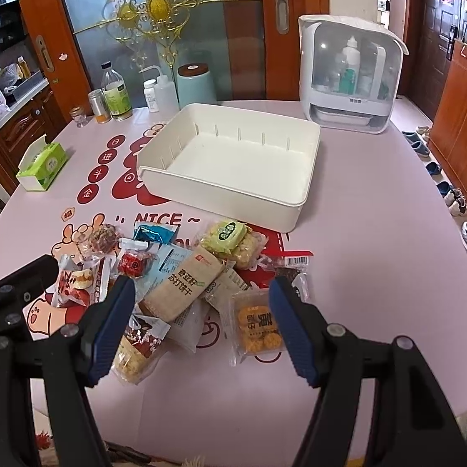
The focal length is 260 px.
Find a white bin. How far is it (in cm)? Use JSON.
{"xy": [237, 163], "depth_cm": 54.1}
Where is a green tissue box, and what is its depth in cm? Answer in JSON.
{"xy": [42, 161], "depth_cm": 56.1}
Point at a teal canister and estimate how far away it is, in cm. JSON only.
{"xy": [195, 84], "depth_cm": 63.1}
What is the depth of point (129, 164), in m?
0.597
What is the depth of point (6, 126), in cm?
114.7
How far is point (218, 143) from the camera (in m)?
0.595
